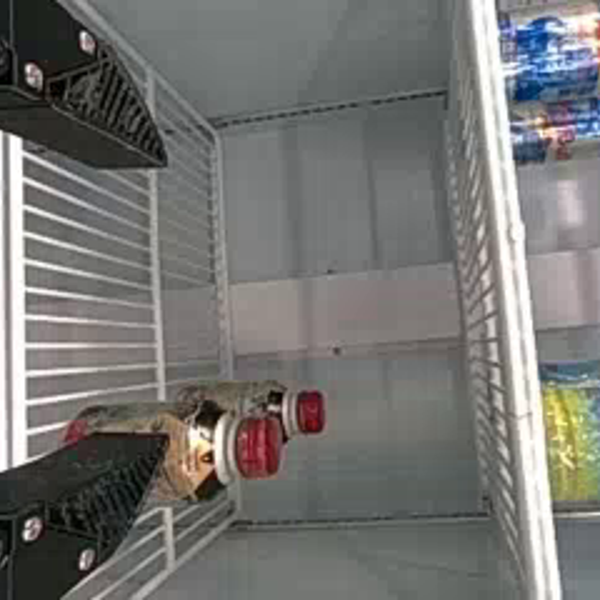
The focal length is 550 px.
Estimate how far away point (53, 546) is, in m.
0.121
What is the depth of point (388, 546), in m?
0.507
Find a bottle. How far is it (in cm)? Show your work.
Location: (223, 448)
Edge pixels: (173, 403), (173, 498)
Size in the image = 498 − 403 = 95 px
Physical size ≈ 5.7 cm
Distance from the camera = focal length × physical size ÷ size in the image = 550 × 5.7 ÷ 95 = 33.0 cm
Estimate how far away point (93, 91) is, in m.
0.132
